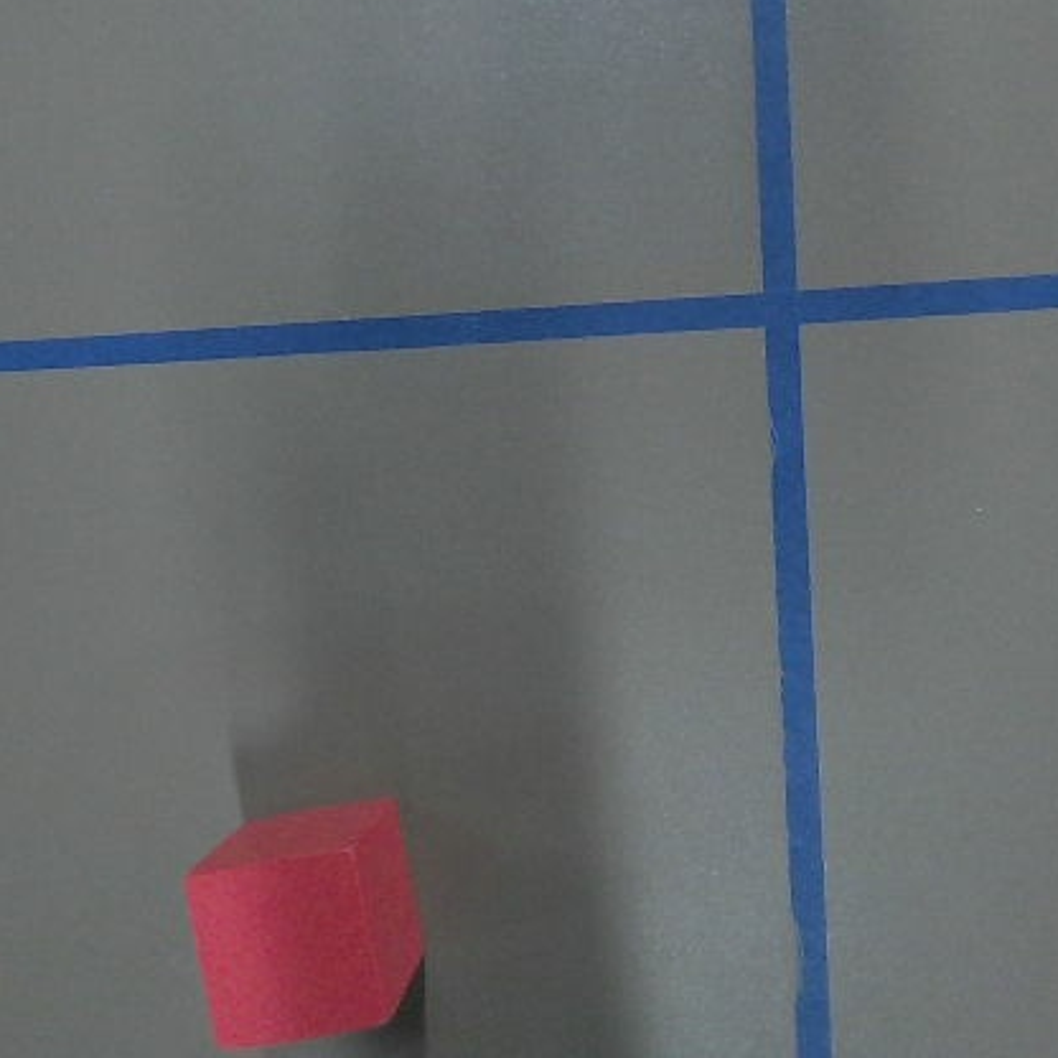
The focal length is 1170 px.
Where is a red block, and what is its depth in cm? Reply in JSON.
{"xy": [309, 929], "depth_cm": 32.1}
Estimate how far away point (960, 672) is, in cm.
35.0
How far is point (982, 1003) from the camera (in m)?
0.350
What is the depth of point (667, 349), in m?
0.360
